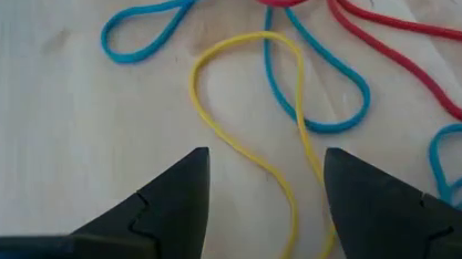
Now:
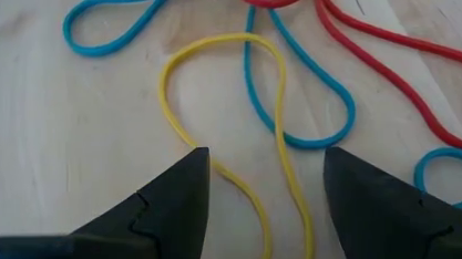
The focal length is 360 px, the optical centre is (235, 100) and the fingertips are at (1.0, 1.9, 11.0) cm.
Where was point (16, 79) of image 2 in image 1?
[64, 87]
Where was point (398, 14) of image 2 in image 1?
[407, 3]
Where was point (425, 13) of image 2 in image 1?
[434, 0]
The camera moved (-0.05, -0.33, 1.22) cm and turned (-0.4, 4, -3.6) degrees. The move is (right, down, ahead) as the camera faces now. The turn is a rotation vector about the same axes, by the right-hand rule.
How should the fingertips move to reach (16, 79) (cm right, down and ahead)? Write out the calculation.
In image 1: (64, 87)
Lens distortion: small
Corrected for the turn = (64, 87) rotated by (0.4, -4, 3.6) degrees = (33, 72)
Parallax in x = 33 - 16 = 17 px
Pixels from centre = 33 - 235 = -202 px
Depth = (focal length × move right - pixels from centre × move ahead) / parallax = (360 × (-0.05) - (-202) × 1.22) / 17 = (-18 - (-246.44)) / 17 = 228.44 / 17 = 13.4 cm
Right of the camera = (x - centre x) × depth / focal length = (16 - 235) × 13.4 / 360 = -8.2 cm
Down from the camera = (y - centre y) × depth / focal length = (79 - 100) × 13.4 / 360 = -0.8 cm
Offset = (right, down, depth) - fingertips = (-8.2, -0.8, 13.4) - (1.0, 1.9, 11.0) = (-9.2, -2.7, 2.4) cm
Between the fingers? no
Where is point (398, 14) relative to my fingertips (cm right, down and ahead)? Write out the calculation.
In image 1: (407, 3)
Lens distortion: small
Corrected for the turn = (407, 3) rotated by (0.4, -4, 3.6) degrees = (383, 13)
Parallax in x = 383 - 398 = -15 px
Pixels from centre = 383 - 235 = 148 px
Depth = (focal length × move right - pixels from centre × move ahead) / parallax = (360 × (-0.05) - 148 × 1.22) / (-15) = (-18 - 180.56) / (-15) = -198.56 / (-15) = 13.2 cm
Right of the camera = (x - centre x) × depth / focal length = (398 - 235) × 13.2 / 360 = 6.0 cm
Down from the camera = (y - centre y) × depth / focal length = (14 - 100) × 13.2 / 360 = -3.2 cm
Offset = (right, down, depth) - fingertips = (6.0, -3.2, 13.2) - (1.0, 1.9, 11.0) = (5.0, -5.1, 2.2) cm
Between the fingers? no
